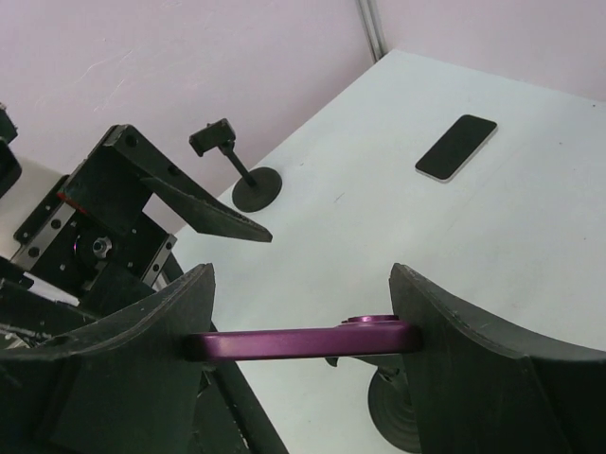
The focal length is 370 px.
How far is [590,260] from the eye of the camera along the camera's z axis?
17.94 inches

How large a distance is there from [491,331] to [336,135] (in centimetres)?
73.9

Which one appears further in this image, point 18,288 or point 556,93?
point 556,93

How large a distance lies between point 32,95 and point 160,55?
0.718ft

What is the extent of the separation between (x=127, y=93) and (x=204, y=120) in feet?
0.512

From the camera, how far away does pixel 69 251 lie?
23.3cm

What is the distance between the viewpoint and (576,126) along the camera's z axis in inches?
22.45

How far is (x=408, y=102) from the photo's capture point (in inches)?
29.68

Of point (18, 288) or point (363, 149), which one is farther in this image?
point (363, 149)

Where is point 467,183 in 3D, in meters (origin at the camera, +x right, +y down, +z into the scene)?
(0.256, -0.073, 0.590)

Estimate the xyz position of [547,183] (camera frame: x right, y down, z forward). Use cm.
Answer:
(35.1, -6.6, 53.5)

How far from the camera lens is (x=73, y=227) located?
0.234 metres

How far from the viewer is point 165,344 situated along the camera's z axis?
0.095 m

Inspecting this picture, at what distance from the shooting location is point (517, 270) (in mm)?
484

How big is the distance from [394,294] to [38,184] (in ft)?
0.718

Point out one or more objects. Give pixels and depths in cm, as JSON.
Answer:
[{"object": "purple phone", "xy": [284, 342], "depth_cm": 10.2}]

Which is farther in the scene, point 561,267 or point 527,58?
point 527,58

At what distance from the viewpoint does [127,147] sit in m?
0.238
